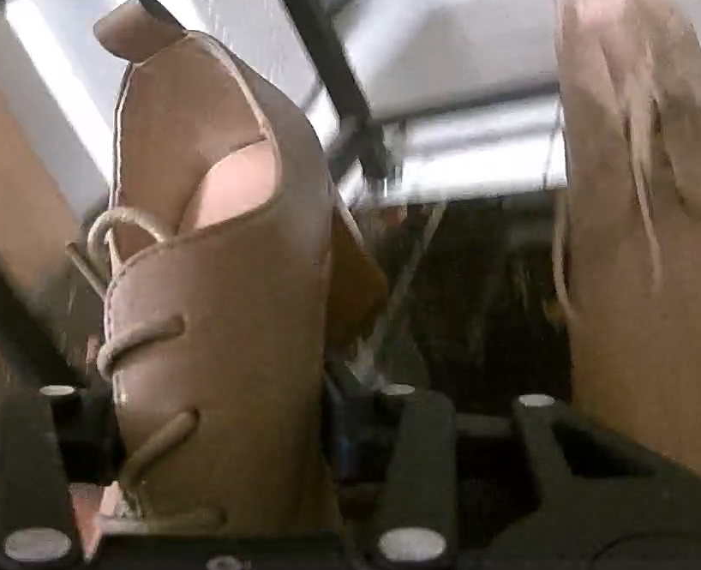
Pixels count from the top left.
Weighing point (458, 326) against point (497, 14) for camera distance, the nearer is point (458, 326).
The z-distance from the camera to point (536, 205) is 15in.
Point (86, 166) sits 27in from the camera.
In terms of distance to the camera, between point (671, 63) and point (394, 156) the larger belongs to point (394, 156).
A straight line from point (536, 205) to point (458, 326) would be 4in long.
The z-distance from the camera to point (468, 284) is 14in.
